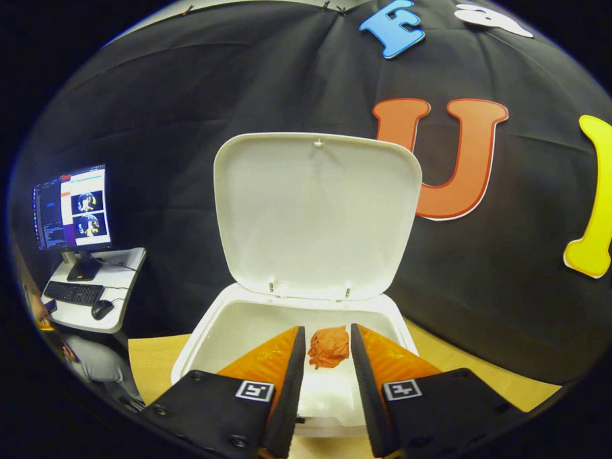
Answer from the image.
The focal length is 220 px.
Prompt: raised lid visible?
Response: yes

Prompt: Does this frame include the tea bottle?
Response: no

